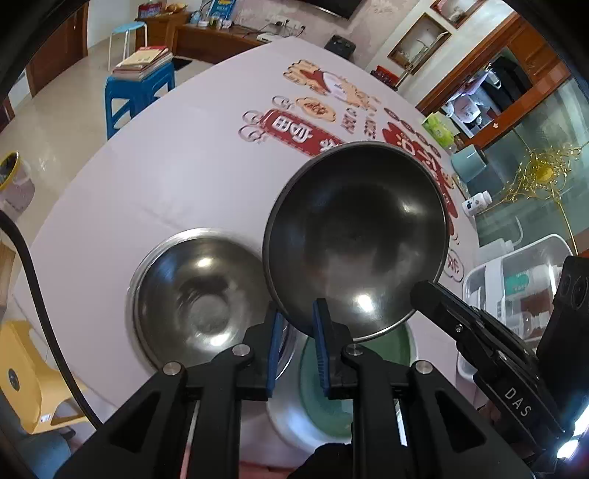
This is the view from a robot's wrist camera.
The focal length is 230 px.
- Please determine how far apart the small white bottle located at [477, 203] and pixel [117, 187] are. Give it in metres. Round it. Answer in JSON.
- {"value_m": 0.82}
- Estimate the distance from the camera to pixel [321, 128]. Give it in metres. Round it. Answer in JSON.
- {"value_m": 0.39}
- Does the photo show a teal container? Answer in JSON.
- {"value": true}
- At which pixel can you see any table, and how far away, in metres? Answer in JSON.
- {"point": [166, 177], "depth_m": 0.25}
